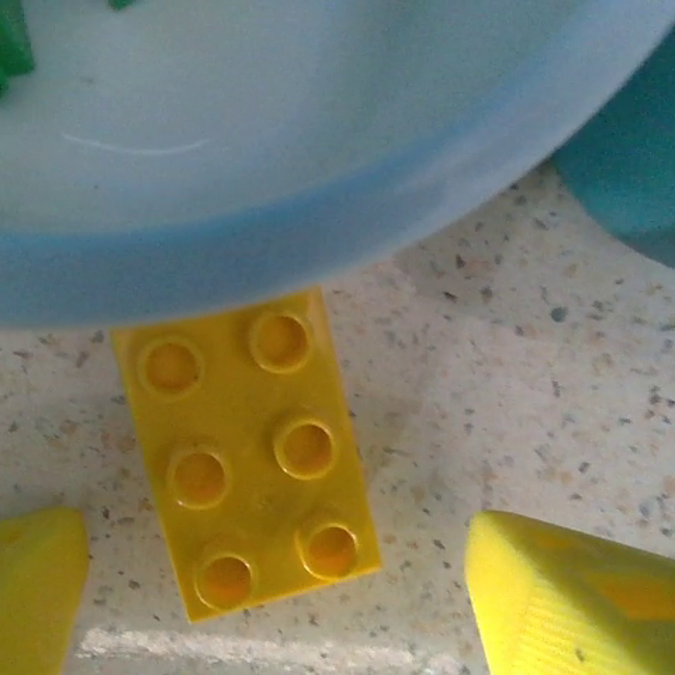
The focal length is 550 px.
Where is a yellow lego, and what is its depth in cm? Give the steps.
Position in the image: (236, 400)
Edges: (149, 477), (350, 427)
Span in the image = √((350 - 149)² + (477 - 427)²) = 207 px
True span ≈ 3.1 cm
Distance from the camera = focal length × true span / span in the image = 550 × 3.1 / 207 = 8.2 cm
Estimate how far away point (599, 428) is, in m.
0.109
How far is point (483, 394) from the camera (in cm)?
10.6
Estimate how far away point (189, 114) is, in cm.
9.3
